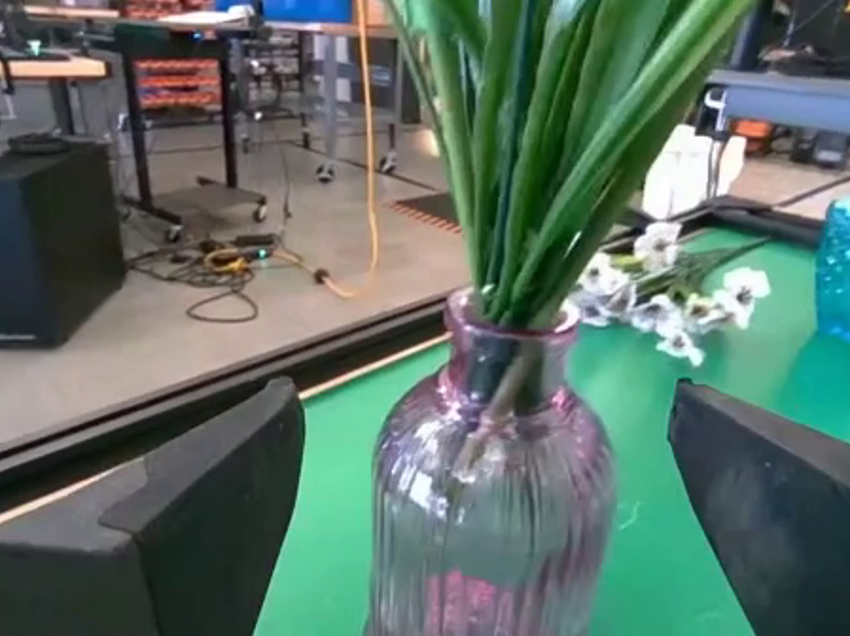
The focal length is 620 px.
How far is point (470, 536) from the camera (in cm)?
12.6
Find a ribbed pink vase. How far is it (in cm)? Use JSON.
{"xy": [493, 459], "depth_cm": 12.7}
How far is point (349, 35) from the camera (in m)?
3.89
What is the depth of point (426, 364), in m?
0.36
